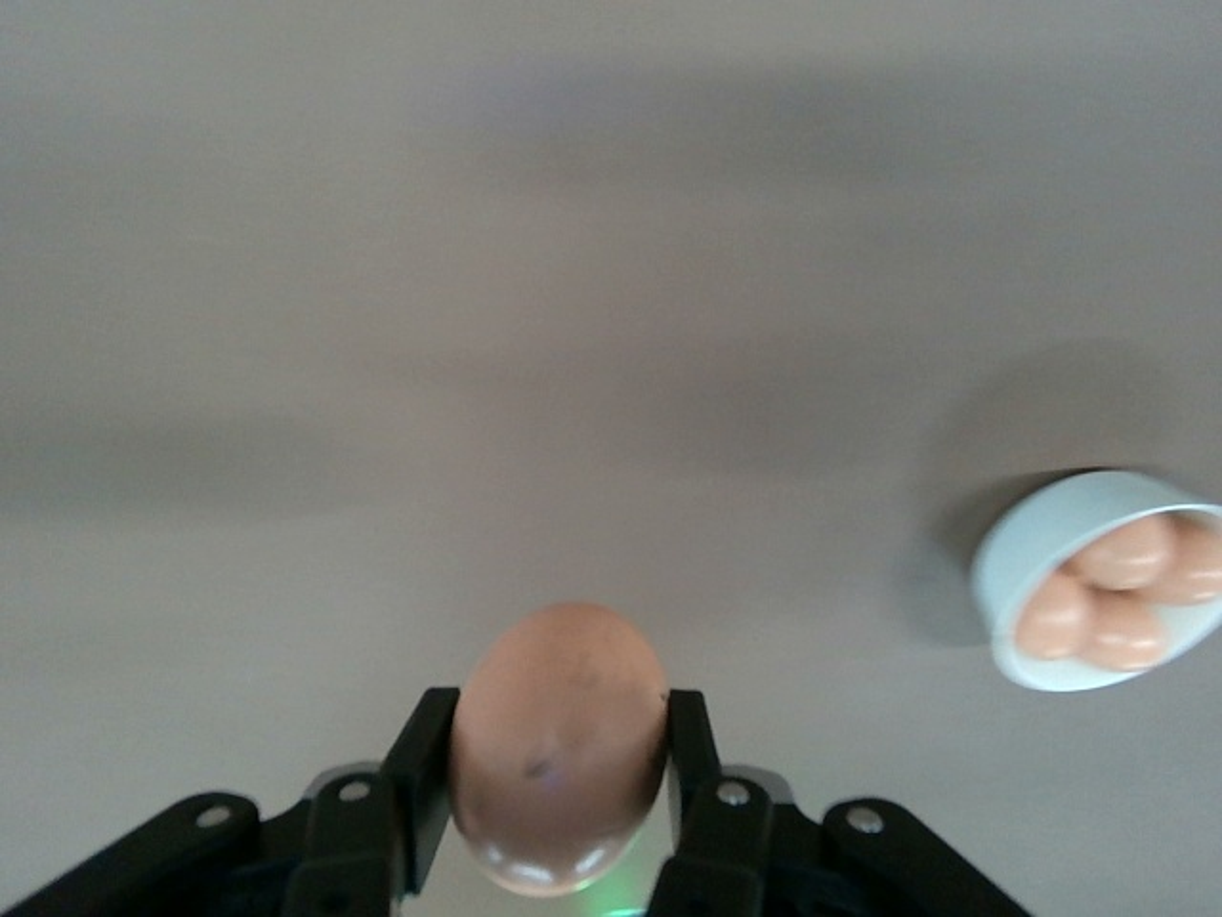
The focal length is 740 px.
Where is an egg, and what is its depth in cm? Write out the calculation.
Position in the image: (560, 744)
Edge pixels: (450, 741), (662, 757)
Apparent size = sqrt((662 - 450)**2 + (757 - 741)**2) = 213 px
Physical size ~ 3.9 cm
Depth = focal length * physical size / apparent size = 740 * 3.9 / 213 = 13.5 cm
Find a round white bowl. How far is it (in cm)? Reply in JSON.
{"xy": [1096, 574], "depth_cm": 31.8}
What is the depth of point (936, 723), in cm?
44.6
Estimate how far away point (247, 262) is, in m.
0.247
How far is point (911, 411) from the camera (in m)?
0.316
